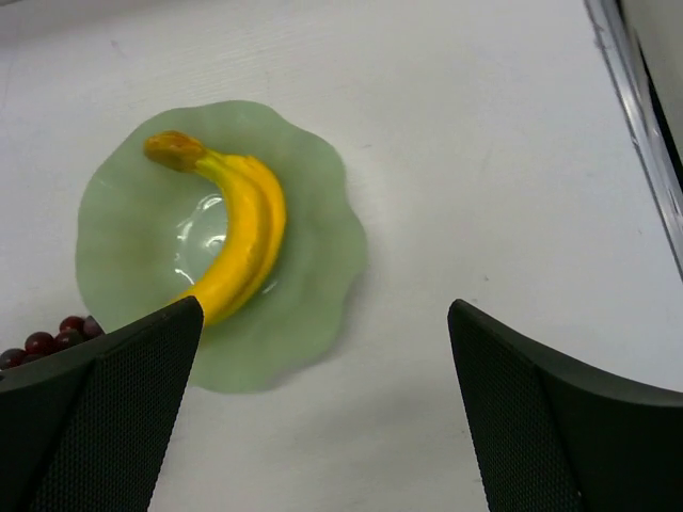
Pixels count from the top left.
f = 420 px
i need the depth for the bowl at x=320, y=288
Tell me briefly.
13.4 inches, roughly.

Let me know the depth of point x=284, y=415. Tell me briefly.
Estimated at 14.6 inches.

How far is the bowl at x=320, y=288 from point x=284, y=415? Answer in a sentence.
My estimate is 4.9 inches.

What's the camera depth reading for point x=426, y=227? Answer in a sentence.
Point x=426, y=227 sits about 14.9 inches away.

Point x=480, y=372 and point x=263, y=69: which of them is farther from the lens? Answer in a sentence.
Point x=263, y=69 is further.

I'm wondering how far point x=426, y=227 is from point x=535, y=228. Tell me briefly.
3.9 inches or so.

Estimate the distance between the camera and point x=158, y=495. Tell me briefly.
Around 14.5 inches.

